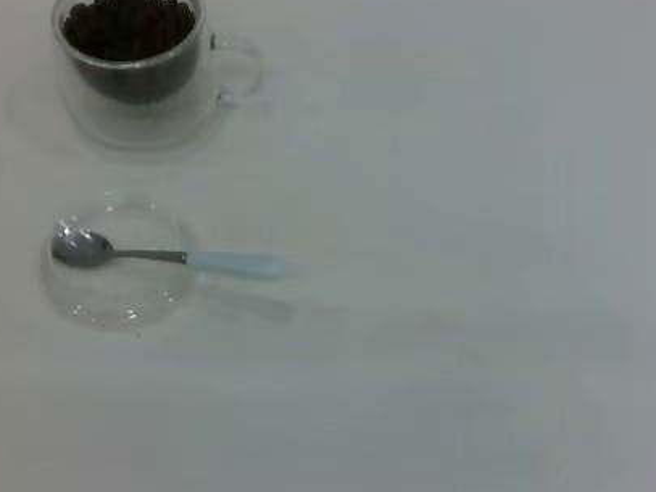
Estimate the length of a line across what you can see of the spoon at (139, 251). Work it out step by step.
Physical size ≈ 13.3 cm
Edge pixels: (52, 246), (285, 261)
Size in the image = √((285 - 52)² + (261 - 246)²) = 233 px
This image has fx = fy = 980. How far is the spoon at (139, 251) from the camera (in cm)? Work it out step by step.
Distance from the camera = focal length · physical size / size in the image = 980 · 13.3 / 233 = 55.9 cm
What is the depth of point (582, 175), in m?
0.609
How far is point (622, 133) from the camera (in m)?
0.628
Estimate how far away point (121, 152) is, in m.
0.611
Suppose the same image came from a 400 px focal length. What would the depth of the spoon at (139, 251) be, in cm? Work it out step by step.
Distance from the camera = focal length · physical size / size in the image = 400 · 13.3 / 233 = 22.8 cm
